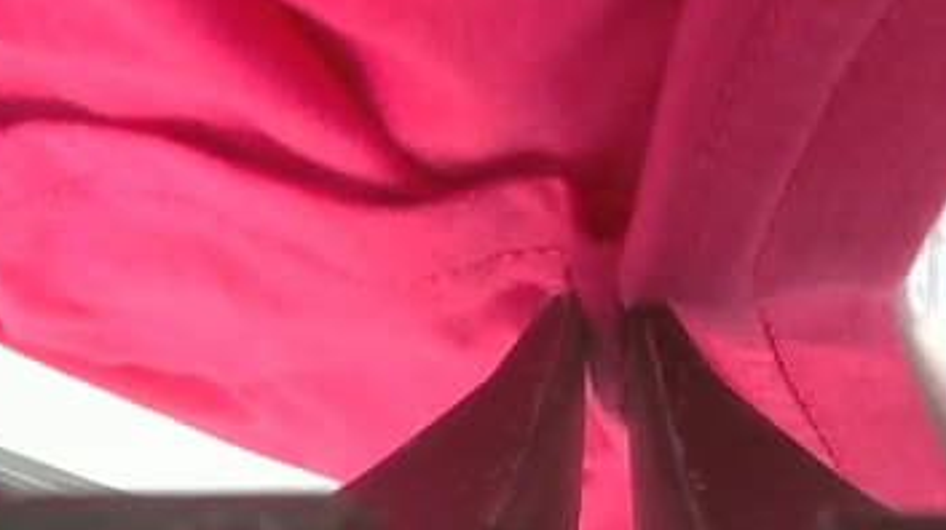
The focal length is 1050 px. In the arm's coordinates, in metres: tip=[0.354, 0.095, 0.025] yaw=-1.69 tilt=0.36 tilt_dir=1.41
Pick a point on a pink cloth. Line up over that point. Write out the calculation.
Pink cloth: at (609, 285)
Where the gripper would land: (596, 327)
Offset right in the image ~ 0.003 m
Offset up in the image ~ 0.012 m
Image right, in the arm's axes = (cos(yaw), sin(yaw)) = (cos(-1.69), sin(-1.69)) = (-0.119, -0.993)
Image up, in the arm's axes = (-sin(yaw), cos(yaw)) = (0.993, -0.119)
Move = offset right * image right + offset up * image up = 0.003 * (-0.119, -0.993) + 0.012 * (0.993, -0.119) = (0.012, -0.004) m
New position = tip + move = (0.354, 0.095) + (0.012, -0.004) = (0.366, 0.091) m
Distance to move = sqrt(0.012**2 + (-0.004)**2) = 0.013 m
Lined up to begin with (within 0.02 m)? 0.013 < 0.02, so yes
